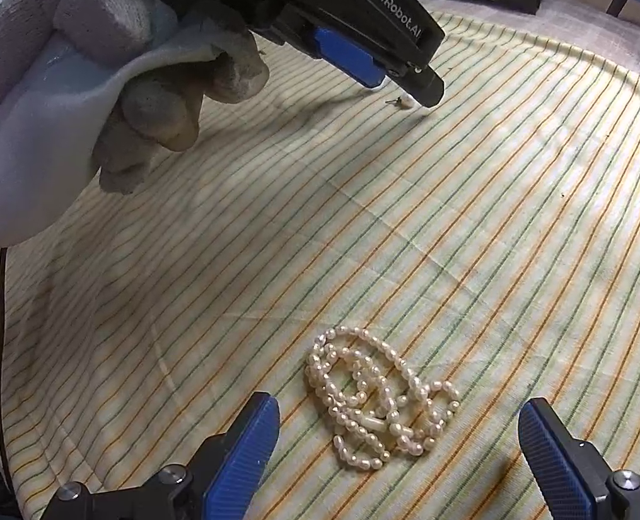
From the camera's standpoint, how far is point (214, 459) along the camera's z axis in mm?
83

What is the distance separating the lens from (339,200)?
7.32 inches

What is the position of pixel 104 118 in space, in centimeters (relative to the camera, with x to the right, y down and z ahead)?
(-7.7, -5.0, 11.5)

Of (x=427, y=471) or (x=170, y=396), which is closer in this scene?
(x=427, y=471)

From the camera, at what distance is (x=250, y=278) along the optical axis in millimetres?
176

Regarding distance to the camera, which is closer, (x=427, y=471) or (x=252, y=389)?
(x=427, y=471)

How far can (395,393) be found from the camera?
131 millimetres

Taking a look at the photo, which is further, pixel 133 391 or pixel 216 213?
pixel 216 213

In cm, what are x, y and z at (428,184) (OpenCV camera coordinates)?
(5.1, -3.6, 17.8)

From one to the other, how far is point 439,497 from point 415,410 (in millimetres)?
33

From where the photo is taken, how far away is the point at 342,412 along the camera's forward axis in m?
0.130

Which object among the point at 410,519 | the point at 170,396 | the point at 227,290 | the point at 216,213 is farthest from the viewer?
the point at 216,213

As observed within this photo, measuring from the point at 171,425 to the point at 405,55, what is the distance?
18.1 cm

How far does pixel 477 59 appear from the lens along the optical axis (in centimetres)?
23.3

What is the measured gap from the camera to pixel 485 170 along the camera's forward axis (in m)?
0.175

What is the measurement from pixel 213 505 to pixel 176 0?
0.148 metres

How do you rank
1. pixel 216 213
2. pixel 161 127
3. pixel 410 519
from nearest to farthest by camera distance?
1. pixel 410 519
2. pixel 161 127
3. pixel 216 213

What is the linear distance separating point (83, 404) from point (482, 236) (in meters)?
0.214

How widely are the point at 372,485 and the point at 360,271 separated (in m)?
0.085

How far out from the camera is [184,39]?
0.114m

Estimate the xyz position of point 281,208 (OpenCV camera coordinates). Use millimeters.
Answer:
(-20, -26, 194)

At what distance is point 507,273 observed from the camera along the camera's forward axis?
0.472ft

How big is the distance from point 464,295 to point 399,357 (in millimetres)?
36
